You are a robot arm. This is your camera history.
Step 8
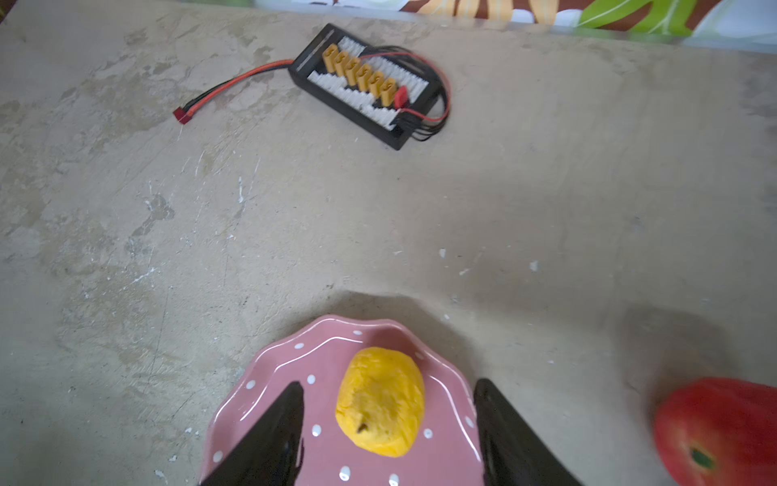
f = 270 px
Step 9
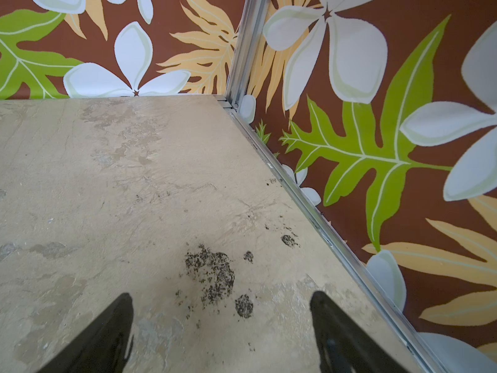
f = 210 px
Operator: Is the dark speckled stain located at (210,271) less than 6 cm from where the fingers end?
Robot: No
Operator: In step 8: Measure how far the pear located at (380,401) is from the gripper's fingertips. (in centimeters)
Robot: 5.9
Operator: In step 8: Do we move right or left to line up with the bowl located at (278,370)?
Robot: left
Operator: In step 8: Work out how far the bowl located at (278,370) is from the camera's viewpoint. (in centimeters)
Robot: 20.2
